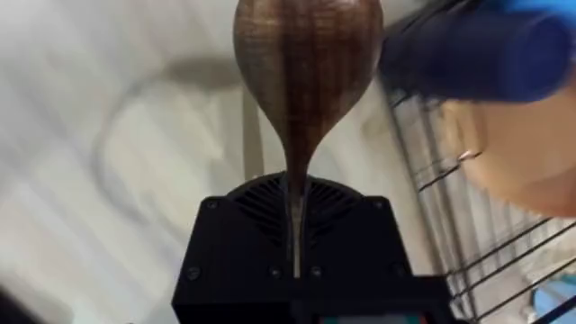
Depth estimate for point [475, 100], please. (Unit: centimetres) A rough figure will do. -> 23
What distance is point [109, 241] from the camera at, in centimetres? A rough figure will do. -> 33
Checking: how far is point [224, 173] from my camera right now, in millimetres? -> 344
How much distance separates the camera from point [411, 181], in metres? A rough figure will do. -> 0.41
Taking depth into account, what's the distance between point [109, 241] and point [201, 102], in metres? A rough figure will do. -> 0.17
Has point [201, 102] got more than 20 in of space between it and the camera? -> No
